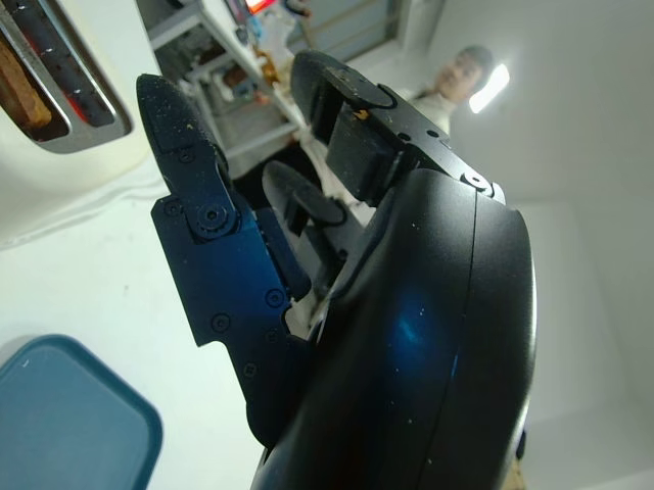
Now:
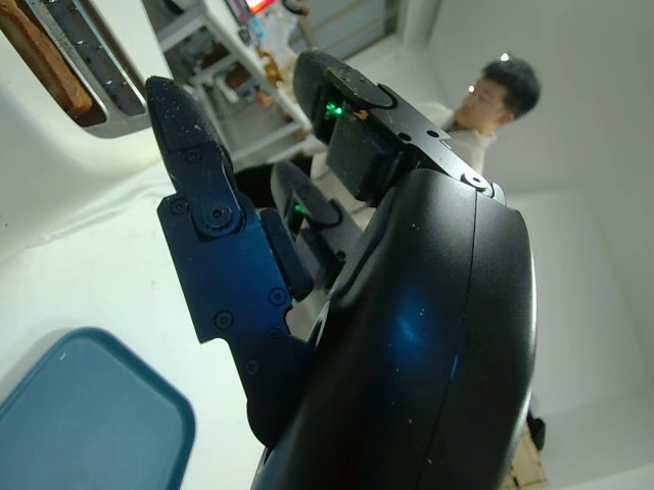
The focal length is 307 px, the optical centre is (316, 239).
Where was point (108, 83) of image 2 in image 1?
[77, 91]
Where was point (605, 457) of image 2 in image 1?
[584, 468]
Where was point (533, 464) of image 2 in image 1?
[513, 473]
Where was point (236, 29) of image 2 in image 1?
[233, 27]
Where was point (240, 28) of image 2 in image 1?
[238, 26]
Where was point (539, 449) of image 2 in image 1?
[519, 458]
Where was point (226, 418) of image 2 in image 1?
[197, 426]
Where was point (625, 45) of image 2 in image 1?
[620, 62]
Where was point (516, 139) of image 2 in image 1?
[509, 150]
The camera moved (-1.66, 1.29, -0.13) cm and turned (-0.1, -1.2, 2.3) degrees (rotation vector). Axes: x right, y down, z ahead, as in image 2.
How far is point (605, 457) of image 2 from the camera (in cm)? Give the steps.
Same point in image 1: (584, 468)
Lens distortion: too large to triangulate
Depth by eye ≈ 243.3 cm
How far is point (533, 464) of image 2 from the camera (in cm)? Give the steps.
Same point in image 1: (513, 473)
Lens distortion: small
With the camera's turn undone = (513, 473) rotated by (0.1, 1.2, -2.3) degrees = (531, 467)
Shift in y = 467 − 464 = 3 px, too small to triangulate
Depth by eye ≈ 231.2 cm
